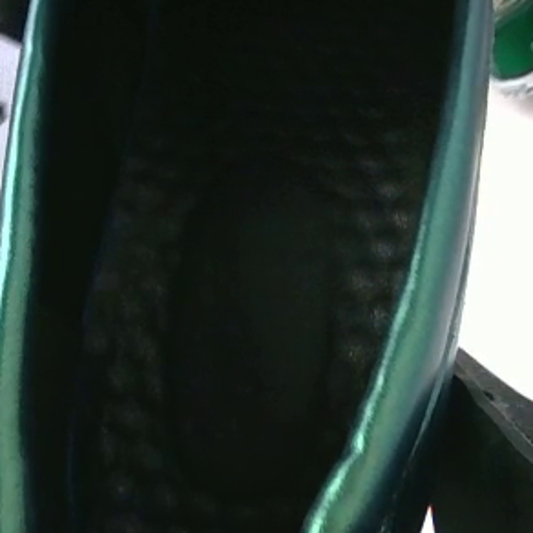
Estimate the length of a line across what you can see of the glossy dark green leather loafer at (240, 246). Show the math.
Physical span ≈ 6.9 cm
Edges: (0, 238), (465, 255)
Apparent span = √((465 − 0)² + (255 − 238)²) = 465 px
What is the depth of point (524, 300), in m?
0.49
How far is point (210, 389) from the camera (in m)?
0.14
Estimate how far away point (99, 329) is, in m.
0.14
